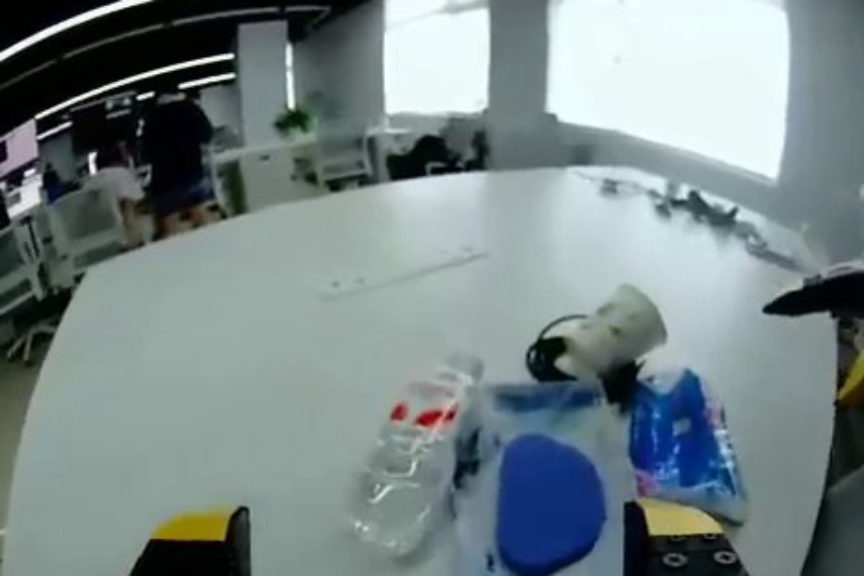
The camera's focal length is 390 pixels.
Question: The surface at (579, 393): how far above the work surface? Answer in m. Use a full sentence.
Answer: Measured up from the work surface, the surface at (579, 393) is at 0.03 m.

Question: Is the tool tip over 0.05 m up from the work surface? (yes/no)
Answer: yes

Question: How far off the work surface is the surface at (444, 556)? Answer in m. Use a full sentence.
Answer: The surface at (444, 556) is 0.00 m above the work surface.

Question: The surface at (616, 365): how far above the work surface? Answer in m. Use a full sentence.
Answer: Relative to the work surface, the height of the surface at (616, 365) is 0.03 m.

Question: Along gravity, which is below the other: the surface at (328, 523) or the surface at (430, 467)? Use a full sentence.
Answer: Of the surface at (328, 523) and the surface at (430, 467), the surface at (328, 523) is lower.

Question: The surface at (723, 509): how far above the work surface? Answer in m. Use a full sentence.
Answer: The surface at (723, 509) is 0.02 m above the work surface.

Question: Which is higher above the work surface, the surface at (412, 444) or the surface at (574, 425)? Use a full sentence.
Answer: Of the surface at (412, 444) and the surface at (574, 425), the surface at (412, 444) is higher.

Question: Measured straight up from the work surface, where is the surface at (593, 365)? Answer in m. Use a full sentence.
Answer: The surface at (593, 365) is 0.03 m above the work surface.

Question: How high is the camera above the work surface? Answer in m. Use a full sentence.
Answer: The lens's height over the work surface is 0.24 m.

